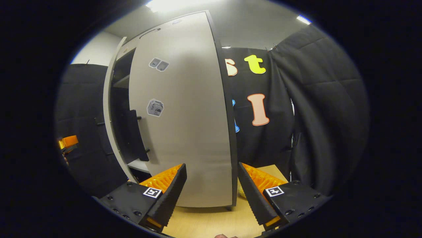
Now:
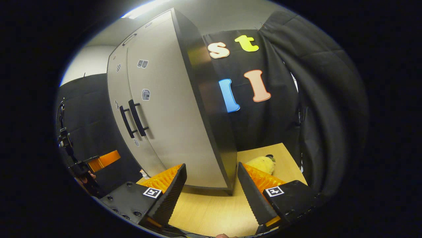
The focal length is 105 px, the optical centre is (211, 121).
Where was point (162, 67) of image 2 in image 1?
[191, 78]
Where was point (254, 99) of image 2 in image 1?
[253, 123]
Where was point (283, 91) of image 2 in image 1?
[281, 117]
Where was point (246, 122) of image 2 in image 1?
[241, 143]
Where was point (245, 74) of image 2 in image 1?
[248, 97]
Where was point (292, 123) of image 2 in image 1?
[285, 147]
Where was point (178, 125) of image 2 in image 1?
[196, 150]
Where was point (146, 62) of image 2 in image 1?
[166, 65]
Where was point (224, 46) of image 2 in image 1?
[233, 64]
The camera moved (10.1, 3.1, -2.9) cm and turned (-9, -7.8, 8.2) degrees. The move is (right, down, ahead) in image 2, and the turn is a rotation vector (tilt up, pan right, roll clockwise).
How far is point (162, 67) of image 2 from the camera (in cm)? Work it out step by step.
In image 1: (191, 78)
Lens distortion: too large to triangulate
Depth by eye: about 23.6 cm
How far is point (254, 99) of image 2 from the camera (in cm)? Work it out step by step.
In image 1: (253, 123)
Lens distortion: too large to triangulate
Depth by eye: about 83.3 cm
